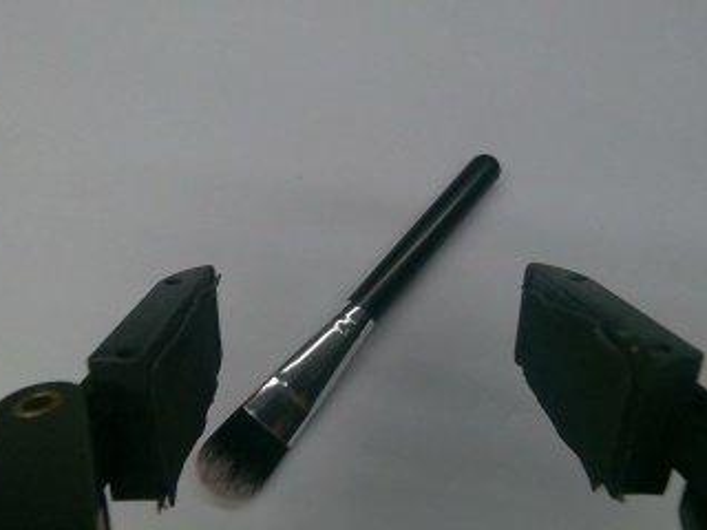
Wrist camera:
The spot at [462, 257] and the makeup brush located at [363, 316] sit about 43 millimeters from each other.
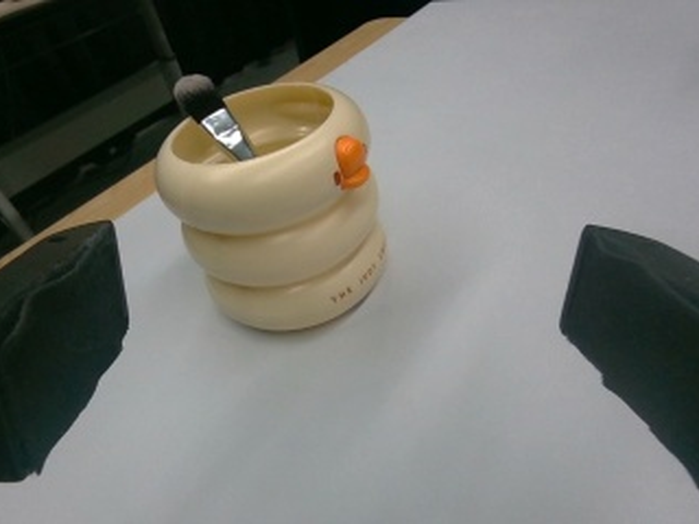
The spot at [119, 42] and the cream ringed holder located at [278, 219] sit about 1782 millimeters from each other.
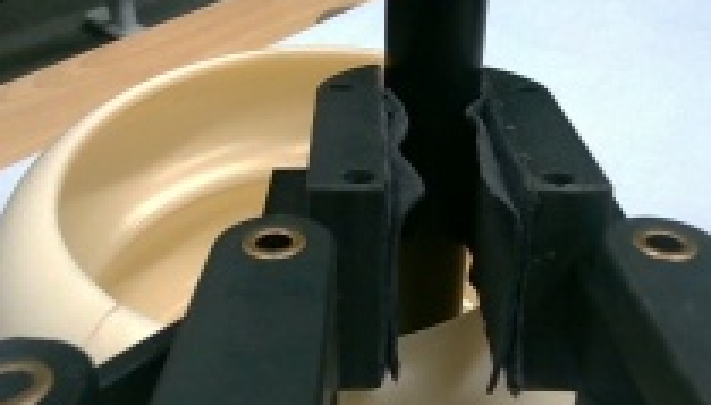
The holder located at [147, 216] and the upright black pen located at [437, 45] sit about 81 millimeters from each other.
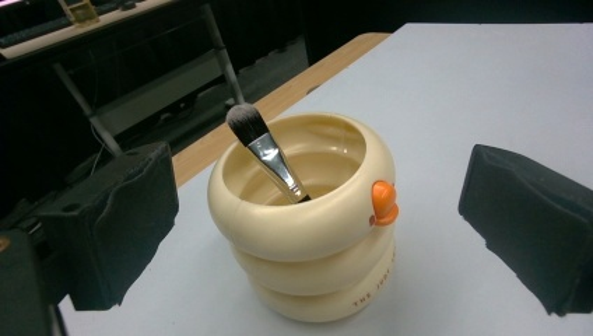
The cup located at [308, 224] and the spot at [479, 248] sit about 142 millimeters from each other.
